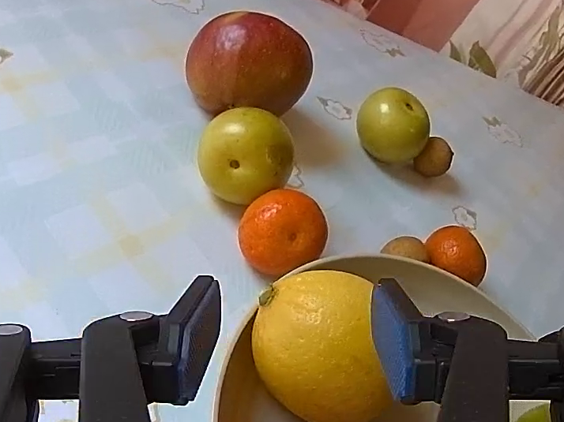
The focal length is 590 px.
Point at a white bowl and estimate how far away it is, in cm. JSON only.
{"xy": [245, 412], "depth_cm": 19.7}
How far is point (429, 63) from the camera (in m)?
0.544
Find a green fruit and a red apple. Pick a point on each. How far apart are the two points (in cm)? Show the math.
Green fruit: at (393, 125), depth ≈ 35.8 cm
Red apple: at (253, 60), depth ≈ 30.5 cm
Offset across the image ≈ 8.8 cm
Depth offset = 35.8 - 30.5 = 5.3 cm
Distance = √(offset across the image² + depth offset²) = √(8.8² + 5.3²) = 10.3 cm
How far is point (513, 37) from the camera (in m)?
0.693
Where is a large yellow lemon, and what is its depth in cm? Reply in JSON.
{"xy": [314, 356], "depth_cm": 18.6}
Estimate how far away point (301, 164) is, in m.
0.340
